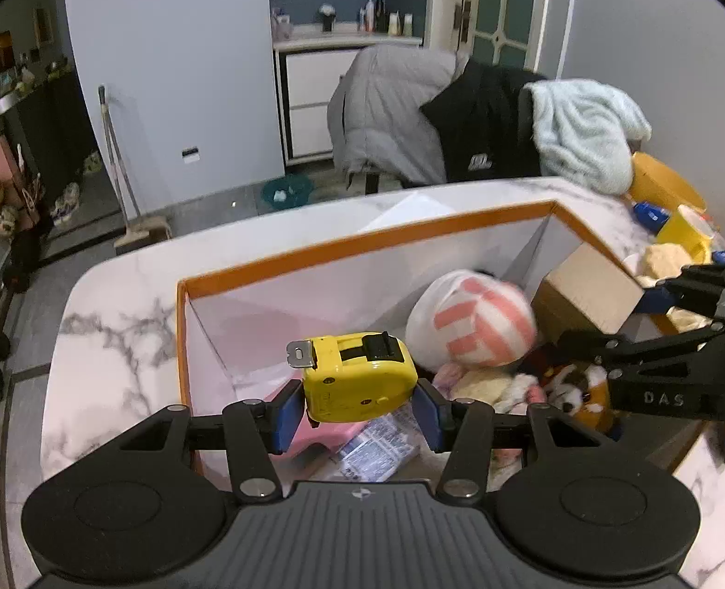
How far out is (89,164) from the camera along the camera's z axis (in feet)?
7.241

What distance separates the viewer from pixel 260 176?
5.648 ft

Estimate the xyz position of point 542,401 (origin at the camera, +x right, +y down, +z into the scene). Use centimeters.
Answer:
(10.6, 6.2, 17.8)

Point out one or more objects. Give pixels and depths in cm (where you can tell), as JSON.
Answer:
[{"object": "yellow tape measure", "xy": [361, 381], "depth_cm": 12.3}, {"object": "blue towel", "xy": [583, 133], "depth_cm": 50.2}, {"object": "orange storage box", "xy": [361, 246], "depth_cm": 21.5}, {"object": "yellow bowl", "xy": [662, 183]}, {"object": "printed packet", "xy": [379, 446], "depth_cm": 21.1}, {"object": "striped pink-and-white ball", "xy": [476, 319], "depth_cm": 18.5}]

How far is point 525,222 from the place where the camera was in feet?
0.849

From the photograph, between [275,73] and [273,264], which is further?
[275,73]

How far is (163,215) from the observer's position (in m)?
1.586

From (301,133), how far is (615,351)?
181.4 centimetres

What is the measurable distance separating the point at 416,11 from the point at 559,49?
987 millimetres

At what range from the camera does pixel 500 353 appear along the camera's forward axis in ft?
0.599

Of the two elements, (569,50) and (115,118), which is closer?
(569,50)

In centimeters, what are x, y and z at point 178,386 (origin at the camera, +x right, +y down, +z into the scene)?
(-15.8, 7.8, 25.9)

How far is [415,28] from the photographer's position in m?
1.444

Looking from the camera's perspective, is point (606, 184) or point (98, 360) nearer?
point (98, 360)

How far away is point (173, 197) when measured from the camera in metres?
1.569

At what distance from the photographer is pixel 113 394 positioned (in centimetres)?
24.6

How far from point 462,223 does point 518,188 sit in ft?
1.080

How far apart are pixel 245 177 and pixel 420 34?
1224 mm
